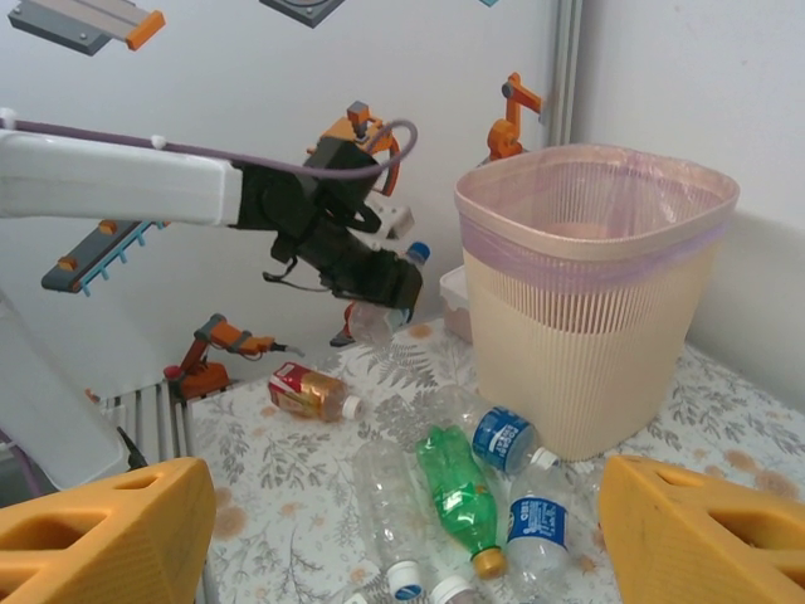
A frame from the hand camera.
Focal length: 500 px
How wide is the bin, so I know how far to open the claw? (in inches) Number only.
9.9
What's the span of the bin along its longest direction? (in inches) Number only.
13.8
